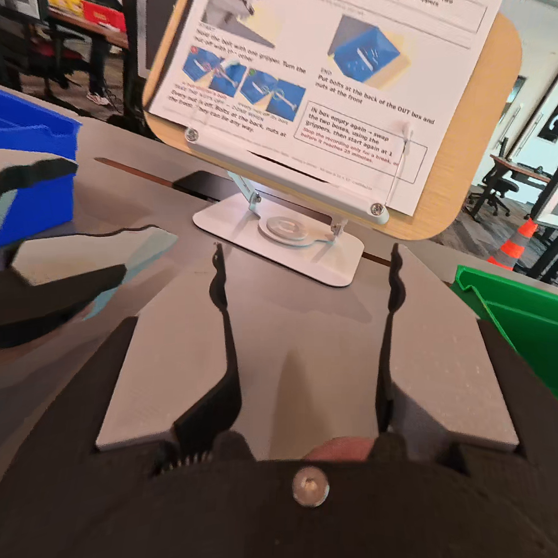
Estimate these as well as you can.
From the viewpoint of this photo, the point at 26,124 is 12.7 in away.
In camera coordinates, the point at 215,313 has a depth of 3.7 in.
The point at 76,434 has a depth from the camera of 2.6 in.
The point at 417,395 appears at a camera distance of 2.6 in.
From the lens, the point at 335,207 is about 11.8 in away.
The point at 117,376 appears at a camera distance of 3.0 in.
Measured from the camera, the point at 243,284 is 13.3 in away.
